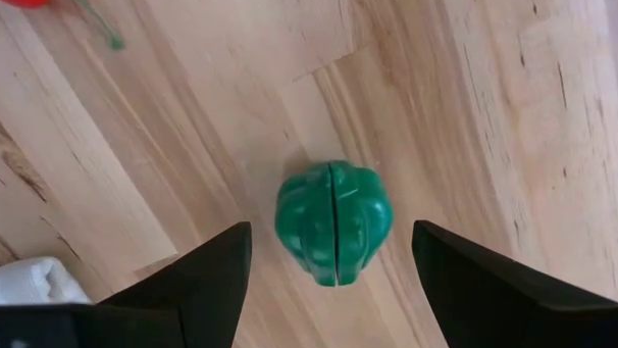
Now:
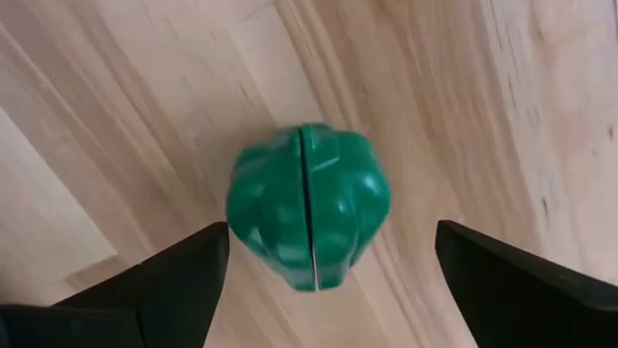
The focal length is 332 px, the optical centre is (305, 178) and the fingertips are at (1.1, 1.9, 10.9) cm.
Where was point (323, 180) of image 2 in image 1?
[346, 205]
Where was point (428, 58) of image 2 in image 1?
[425, 115]
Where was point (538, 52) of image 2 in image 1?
[507, 113]
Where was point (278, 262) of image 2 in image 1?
[312, 263]
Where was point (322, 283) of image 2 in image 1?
[341, 280]
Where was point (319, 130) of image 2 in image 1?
[344, 168]
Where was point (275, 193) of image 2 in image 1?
[312, 213]
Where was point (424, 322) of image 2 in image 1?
[419, 317]
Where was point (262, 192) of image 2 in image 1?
[303, 212]
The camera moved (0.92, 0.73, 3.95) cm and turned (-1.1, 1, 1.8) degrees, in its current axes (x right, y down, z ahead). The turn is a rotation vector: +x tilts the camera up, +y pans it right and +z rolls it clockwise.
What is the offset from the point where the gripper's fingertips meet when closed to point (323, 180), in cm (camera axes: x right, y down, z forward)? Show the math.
In image 1: (346, 205)
Lens distortion: small
With the camera's turn undone = (346, 205) rotated by (1.1, -1, -1.8) degrees = (341, 197)
Disparity in x = 341 − 323 = 18 px
Pixels from centre = 341 − 305 = 36 px
Depth = (focal length × move right − pixels from centre × move ahead) / disparity = (332 × 0.92 − 36 × 3.95) / 18 = (305.44 − 142.2) / 18 = 163.24 / 18 = 9.1 cm
Right of the camera = (x − centre x) × depth / focal length = (323 − 305) × 9.1 / 332 = 0.5 cm
Down from the camera = (y − centre y) × depth / focal length = (180 − 178) × 9.1 / 332 = 0.1 cm
From the fingertips = (right, down, depth) − fingertips = (0.5, 0.1, 9.1) − (1.1, 1.9, 10.9) = (-0.6, -1.8, -1.8) cm
Between the fingers? no
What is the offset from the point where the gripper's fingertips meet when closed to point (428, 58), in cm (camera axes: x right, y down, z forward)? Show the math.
In image 1: (425, 115)
Lens distortion: small
With the camera's turn undone = (425, 115) rotated by (1.1, -1, -1.8) degrees = (417, 105)
Disparity in y = 105 − 58 = 47 px
Pixels from centre = 105 − 178 = -73 px
Depth = (focal length × move down − pixels from centre × move ahead) / disparity = (332 × 0.73 − (-73) × 3.95) / 47 = (242.36 − (-288.35)) / 47 = 530.71 / 47 = 11.3 cm
Right of the camera = (x − centre x) × depth / focal length = (428 − 305) × 11.3 / 332 = 4.2 cm
Down from the camera = (y − centre y) × depth / focal length = (58 − 178) × 11.3 / 332 = -4.1 cm
From the fingertips = (right, down, depth) − fingertips = (4.2, -4.1, 11.3) − (1.1, 1.9, 10.9) = (3.1, -6.0, 0.4) cm
Between the fingers? no
